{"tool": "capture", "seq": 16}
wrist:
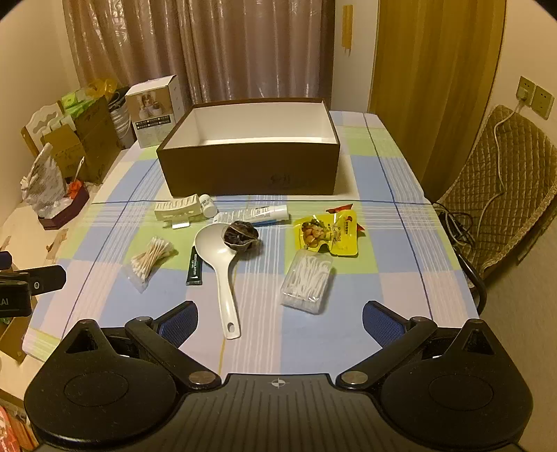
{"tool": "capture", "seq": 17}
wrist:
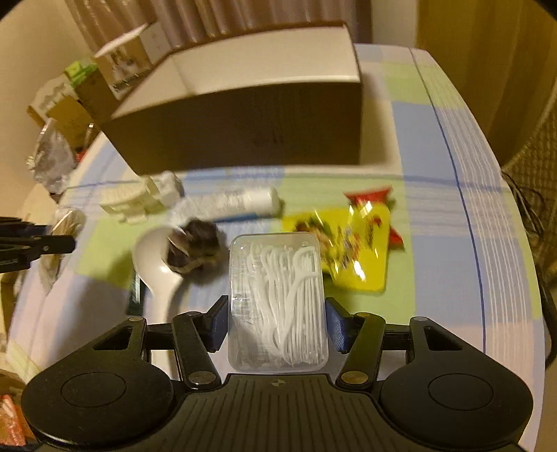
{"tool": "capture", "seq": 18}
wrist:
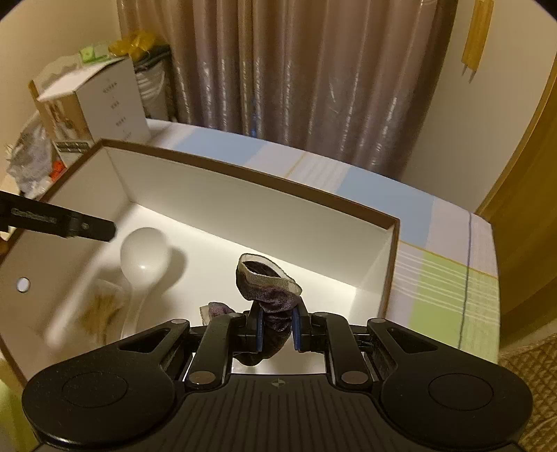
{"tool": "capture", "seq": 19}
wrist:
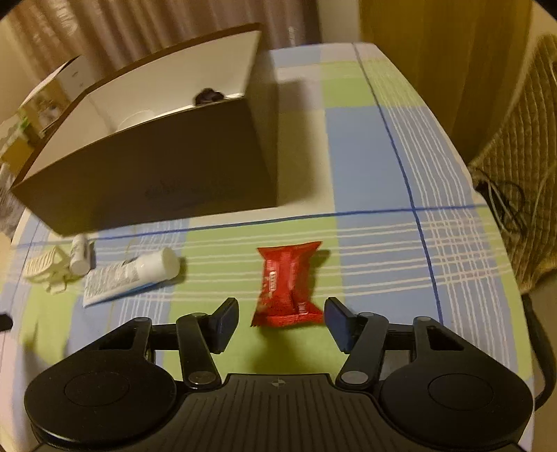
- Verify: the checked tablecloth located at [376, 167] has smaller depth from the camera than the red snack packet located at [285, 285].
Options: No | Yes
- No
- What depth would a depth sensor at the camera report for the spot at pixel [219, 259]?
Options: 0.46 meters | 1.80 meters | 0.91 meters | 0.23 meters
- 0.23 meters
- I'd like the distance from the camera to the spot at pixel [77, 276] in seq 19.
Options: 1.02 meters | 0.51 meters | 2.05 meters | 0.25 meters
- 0.25 meters
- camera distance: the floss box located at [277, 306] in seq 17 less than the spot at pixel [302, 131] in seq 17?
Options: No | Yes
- Yes
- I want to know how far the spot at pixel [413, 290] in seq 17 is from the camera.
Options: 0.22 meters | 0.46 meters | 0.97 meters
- 0.22 meters
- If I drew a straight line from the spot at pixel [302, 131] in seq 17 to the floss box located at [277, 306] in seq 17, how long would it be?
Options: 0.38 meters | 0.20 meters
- 0.20 meters
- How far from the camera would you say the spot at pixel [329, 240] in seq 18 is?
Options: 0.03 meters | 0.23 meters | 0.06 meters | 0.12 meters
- 0.23 meters
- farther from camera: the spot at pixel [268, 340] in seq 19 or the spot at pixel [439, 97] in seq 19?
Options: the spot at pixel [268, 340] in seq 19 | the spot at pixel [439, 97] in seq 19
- the spot at pixel [439, 97] in seq 19
